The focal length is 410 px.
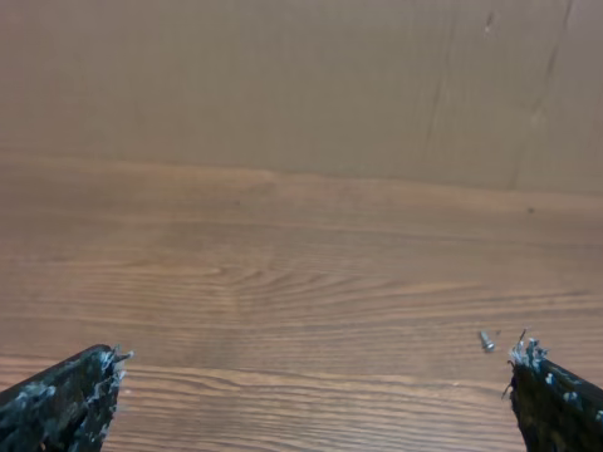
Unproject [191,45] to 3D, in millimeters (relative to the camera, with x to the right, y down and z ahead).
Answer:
(-145, -240, 549)

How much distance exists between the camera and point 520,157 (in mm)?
600

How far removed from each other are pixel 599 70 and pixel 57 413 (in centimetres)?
69.1

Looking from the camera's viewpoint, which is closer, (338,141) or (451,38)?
(451,38)

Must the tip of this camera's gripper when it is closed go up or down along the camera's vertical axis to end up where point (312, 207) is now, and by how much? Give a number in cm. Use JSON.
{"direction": "up", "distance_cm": 5.7}

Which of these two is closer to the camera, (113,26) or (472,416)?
(472,416)

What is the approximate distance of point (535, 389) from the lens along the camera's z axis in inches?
3.27

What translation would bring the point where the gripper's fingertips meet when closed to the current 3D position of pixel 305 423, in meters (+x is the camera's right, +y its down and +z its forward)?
(-0.001, 0.096, 0.172)

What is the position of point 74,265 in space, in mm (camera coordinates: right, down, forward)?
(-217, 38, 401)

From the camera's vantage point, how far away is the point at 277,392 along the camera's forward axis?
0.939 feet

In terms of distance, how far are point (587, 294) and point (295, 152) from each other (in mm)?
410

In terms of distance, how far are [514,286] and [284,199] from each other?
0.292 metres

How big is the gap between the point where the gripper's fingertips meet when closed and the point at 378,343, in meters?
0.249

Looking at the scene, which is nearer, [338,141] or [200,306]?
[200,306]

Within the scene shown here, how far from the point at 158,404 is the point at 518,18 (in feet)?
1.933

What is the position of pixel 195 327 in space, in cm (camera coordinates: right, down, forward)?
(-8.6, 8.2, 33.7)

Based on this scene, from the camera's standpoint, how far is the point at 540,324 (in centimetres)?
35.6

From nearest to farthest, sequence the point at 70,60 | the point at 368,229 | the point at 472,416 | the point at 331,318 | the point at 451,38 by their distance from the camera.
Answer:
the point at 472,416, the point at 331,318, the point at 368,229, the point at 451,38, the point at 70,60

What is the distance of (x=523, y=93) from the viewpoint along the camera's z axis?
0.556 metres

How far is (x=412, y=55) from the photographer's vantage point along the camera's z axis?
1.772 ft

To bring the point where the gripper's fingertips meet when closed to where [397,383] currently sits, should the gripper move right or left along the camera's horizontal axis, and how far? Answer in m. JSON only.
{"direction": "right", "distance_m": 0.067}

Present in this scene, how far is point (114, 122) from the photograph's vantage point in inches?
23.82

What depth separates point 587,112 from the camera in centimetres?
56.2

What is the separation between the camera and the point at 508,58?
53.5cm

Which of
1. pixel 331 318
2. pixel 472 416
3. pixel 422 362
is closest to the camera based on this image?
pixel 472 416

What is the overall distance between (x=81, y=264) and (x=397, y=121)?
43.8 centimetres

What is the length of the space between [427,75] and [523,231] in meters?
0.244
